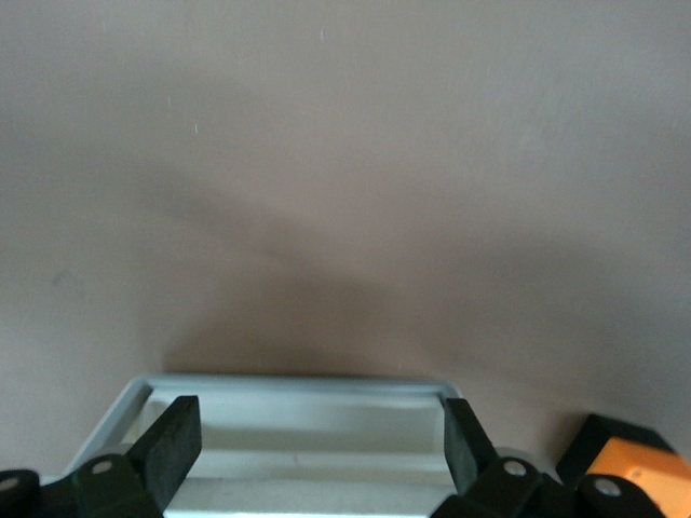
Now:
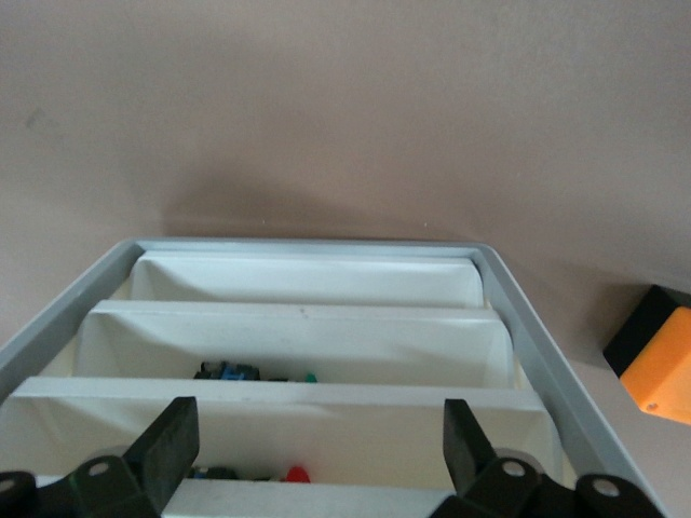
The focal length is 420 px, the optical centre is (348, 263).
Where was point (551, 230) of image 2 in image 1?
[503, 369]
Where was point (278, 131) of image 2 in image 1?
[275, 291]
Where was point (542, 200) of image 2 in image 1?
[495, 346]
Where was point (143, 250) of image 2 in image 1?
[151, 389]
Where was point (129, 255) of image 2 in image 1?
[140, 396]
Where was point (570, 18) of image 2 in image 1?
[508, 220]
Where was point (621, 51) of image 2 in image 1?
[548, 243]
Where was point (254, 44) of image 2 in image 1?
[259, 228]
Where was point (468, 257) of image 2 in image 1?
[435, 393]
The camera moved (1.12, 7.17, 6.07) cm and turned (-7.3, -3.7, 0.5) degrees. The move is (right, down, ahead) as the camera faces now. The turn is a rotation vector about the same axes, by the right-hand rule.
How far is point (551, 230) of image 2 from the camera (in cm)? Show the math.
Same point in image 1: (503, 369)
Lens distortion: small
With the camera's turn undone = (503, 369) rotated by (7.3, 3.7, -0.5) degrees = (531, 314)
Parallax in y = 314 - 230 = 84 px
Pixels from centre = 314 - 263 = 51 px
Depth = (focal length × move down - pixels from centre × move ahead) / parallax = (420 × 7.17 - 51 × 6.07) / 84 = (3011.4 - 309.57) / 84 = 2701.83 / 84 = 32.2 cm
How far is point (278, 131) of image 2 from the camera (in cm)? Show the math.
Same point in image 1: (275, 291)
Lens distortion: small
With the camera's turn undone = (275, 291) rotated by (7.3, 3.7, -0.5) degrees = (303, 238)
Parallax in y = 238 - 131 = 107 px
Pixels from centre = 238 - 263 = -25 px
Depth = (focal length × move down - pixels from centre × move ahead) / parallax = (420 × 7.17 - (-25) × 6.07) / 107 = (3011.4 - (-151.75)) / 107 = 3163.15 / 107 = 29.6 cm
